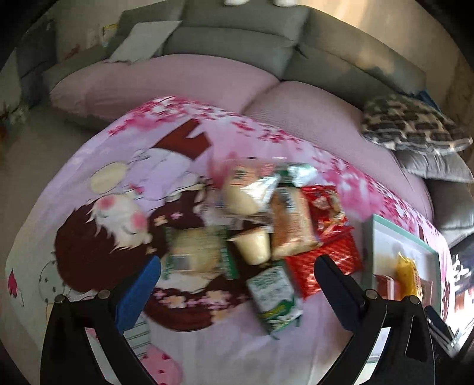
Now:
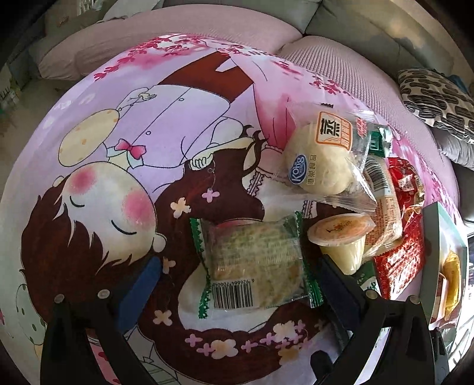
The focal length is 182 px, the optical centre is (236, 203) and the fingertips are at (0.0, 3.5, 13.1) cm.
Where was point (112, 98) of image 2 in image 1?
[123, 153]
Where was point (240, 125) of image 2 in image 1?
[198, 176]
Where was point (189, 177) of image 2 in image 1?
[166, 205]
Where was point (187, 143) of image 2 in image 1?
[167, 187]
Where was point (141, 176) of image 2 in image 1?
[141, 204]
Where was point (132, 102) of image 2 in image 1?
[136, 159]
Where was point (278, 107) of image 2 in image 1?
[222, 163]
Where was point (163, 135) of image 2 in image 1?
[153, 182]
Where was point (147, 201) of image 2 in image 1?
[144, 217]
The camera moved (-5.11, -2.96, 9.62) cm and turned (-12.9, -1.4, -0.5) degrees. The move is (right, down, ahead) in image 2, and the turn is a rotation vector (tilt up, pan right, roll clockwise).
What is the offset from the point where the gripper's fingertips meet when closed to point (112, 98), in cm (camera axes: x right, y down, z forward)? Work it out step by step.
Match in image 1: (123, 153)
Lens distortion: too large to triangulate
Depth ≈ 12.7 cm
Right of the camera ≈ -12.3 cm
Down from the camera ≈ -10.5 cm
From the fingertips = (right, down, depth) - fingertips = (-12.3, -10.5, 12.7) - (0.0, 3.5, 13.1) = (-12.3, -14.0, -0.4) cm
Between the fingers? no
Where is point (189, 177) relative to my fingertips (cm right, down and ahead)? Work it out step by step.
Match in image 1: (166, 205)
Lens distortion: too large to triangulate
Depth ≈ 12.0 cm
Right of the camera = (x - centre x) × depth / focal length = (189 - 236) × 12.0 / 182 = -3.1 cm
Down from the camera = (y - centre y) × depth / focal length = (177 - 203) × 12.0 / 182 = -1.7 cm
From the fingertips = (right, down, depth) - fingertips = (-3.1, -1.7, 12.0) - (0.0, 3.5, 13.1) = (-3.1, -5.2, -1.1) cm
Between the fingers? no
